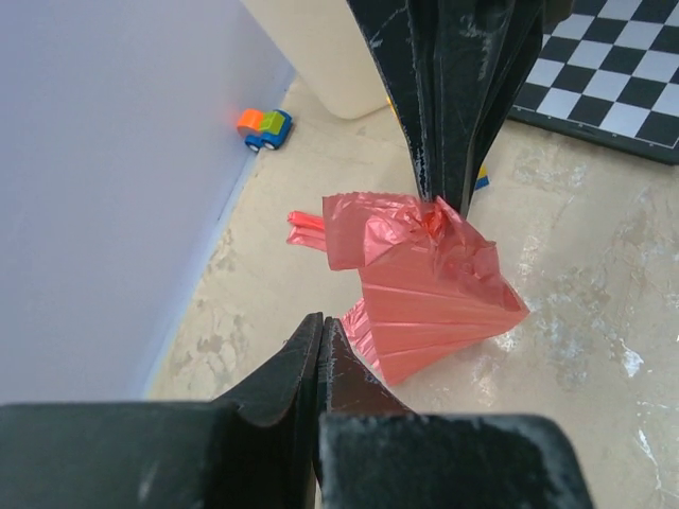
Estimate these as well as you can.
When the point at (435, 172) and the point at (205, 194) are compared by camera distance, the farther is the point at (205, 194).
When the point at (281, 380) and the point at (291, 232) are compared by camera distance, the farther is the point at (291, 232).
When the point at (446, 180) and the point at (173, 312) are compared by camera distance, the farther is the point at (173, 312).
